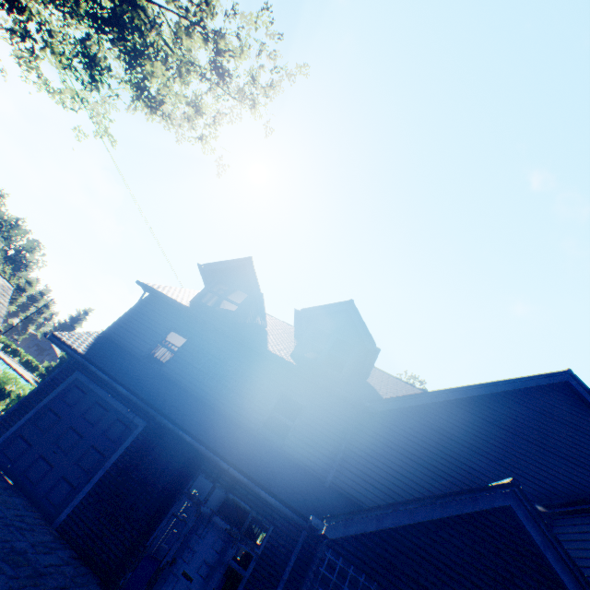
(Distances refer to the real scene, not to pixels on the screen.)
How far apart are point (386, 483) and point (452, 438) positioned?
8.18 feet

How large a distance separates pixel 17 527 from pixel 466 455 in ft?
37.2

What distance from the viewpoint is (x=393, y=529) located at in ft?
18.2

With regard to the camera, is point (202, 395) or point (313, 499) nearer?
point (313, 499)

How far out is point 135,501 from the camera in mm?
7883

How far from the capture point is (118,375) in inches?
354

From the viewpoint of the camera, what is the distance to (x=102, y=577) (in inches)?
273

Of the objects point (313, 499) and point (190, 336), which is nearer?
point (313, 499)

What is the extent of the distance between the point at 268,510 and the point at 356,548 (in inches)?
125

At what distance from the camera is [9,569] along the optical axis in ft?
17.2

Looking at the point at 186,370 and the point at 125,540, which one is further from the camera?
the point at 186,370

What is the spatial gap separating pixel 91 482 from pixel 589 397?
49.4 ft

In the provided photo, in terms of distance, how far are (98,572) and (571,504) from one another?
442 inches

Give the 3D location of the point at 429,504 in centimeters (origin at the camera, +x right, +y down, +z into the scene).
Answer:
(242, 378, 531)

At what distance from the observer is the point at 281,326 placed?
16.1 m

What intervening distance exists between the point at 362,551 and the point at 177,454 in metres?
5.70

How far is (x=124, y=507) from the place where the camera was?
307 inches

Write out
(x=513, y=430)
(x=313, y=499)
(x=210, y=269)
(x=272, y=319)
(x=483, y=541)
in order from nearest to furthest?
(x=483, y=541) < (x=313, y=499) < (x=513, y=430) < (x=210, y=269) < (x=272, y=319)

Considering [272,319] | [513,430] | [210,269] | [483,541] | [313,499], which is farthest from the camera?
[272,319]

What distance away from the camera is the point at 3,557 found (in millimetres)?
5391

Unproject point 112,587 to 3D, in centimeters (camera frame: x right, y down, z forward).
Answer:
(-422, 678, 683)

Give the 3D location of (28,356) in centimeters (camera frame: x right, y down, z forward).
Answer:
(-5174, 1188, 5719)

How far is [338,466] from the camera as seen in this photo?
27.6ft
